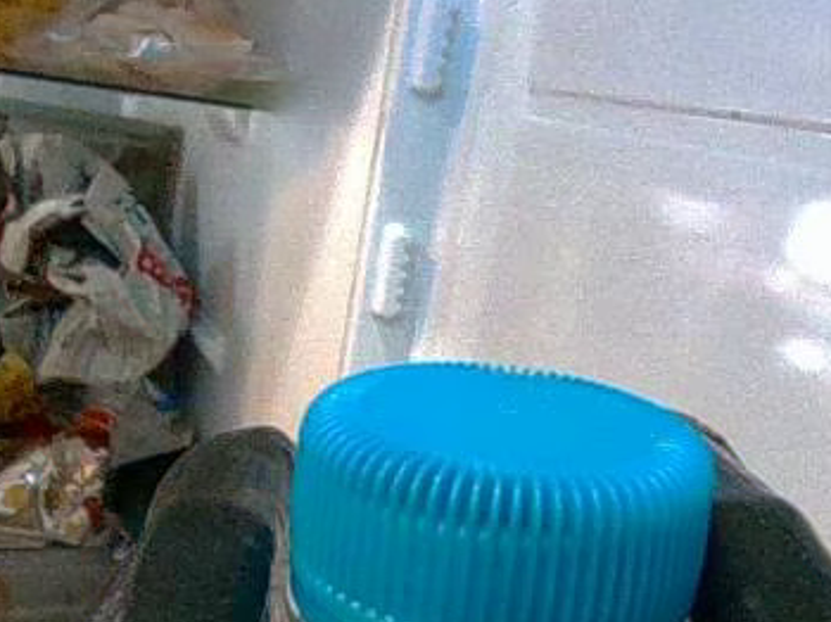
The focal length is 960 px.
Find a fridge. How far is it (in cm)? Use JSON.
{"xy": [756, 138], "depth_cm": 21.0}
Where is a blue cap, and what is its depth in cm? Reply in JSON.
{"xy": [497, 542], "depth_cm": 6.1}
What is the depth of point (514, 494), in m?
0.061
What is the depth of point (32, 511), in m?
0.529
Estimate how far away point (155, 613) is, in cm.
6.5
